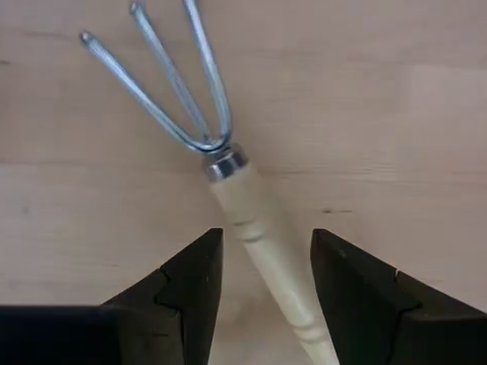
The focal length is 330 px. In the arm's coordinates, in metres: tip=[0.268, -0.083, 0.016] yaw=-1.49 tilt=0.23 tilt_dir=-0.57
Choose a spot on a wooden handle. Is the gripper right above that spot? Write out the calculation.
Wooden handle: pixel (263, 229)
Going straight down, the gripper lands at: (260, 233)
Gap right in the image ≈ 0.001 m
Gap up in the image ≈ 0.002 m
Image right, in the arm's axes = (cos(yaw), sin(yaw)) = (cos(-1.49), sin(-1.49)) = (0.081, -0.997)
Image up, in the arm's axes = (-sin(yaw), cos(yaw)) = (0.997, 0.081)
Move = gap right × image right + gap up × image up = 0.001 × (0.081, -0.997) + 0.002 × (0.997, 0.081) = (0.002, -0.001) m
Target = tip + move = (0.268, -0.083) + (0.002, -0.001) = (0.270, -0.084) m
Distance to move = √(0.002² + (-0.001)²) = 0.002 m
Lined up (within 0.02 m)? 0.002 < 0.02, so yes
